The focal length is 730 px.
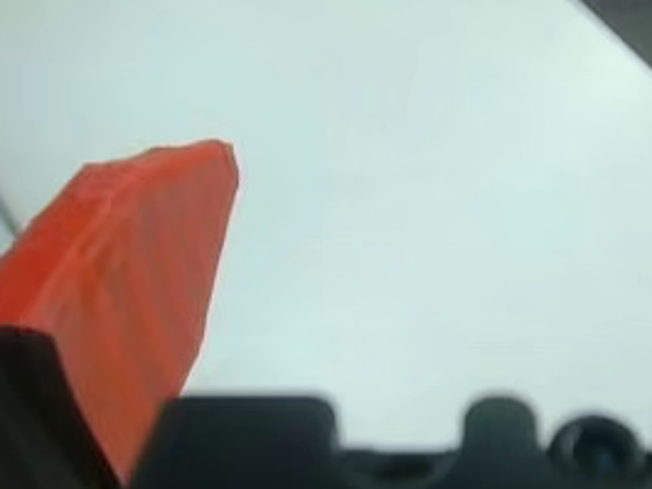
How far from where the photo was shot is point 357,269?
327mm

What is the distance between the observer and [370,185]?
0.367m

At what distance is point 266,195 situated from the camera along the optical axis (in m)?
0.339

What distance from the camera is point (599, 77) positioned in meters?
0.540

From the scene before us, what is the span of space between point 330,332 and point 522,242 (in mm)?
131

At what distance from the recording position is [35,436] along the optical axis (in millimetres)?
85

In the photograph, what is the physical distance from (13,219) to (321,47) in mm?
220

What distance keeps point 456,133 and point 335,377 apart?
0.190 meters

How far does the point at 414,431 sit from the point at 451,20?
32.9cm

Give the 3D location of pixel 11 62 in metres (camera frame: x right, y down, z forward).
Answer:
(-0.129, -0.077, 0.343)

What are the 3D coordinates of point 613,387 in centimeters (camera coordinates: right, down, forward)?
(13.5, 6.8, 33.0)

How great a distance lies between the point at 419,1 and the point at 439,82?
0.307 feet

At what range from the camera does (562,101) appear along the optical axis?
493mm

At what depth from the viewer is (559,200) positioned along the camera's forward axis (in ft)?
1.355

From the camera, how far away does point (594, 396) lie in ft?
1.056

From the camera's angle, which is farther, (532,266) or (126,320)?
(532,266)

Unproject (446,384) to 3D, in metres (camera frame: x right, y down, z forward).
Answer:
(0.049, 0.058, 0.302)

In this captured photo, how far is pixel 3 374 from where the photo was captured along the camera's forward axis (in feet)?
0.264

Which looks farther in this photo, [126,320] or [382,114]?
[382,114]

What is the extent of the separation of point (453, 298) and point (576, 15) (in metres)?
0.388
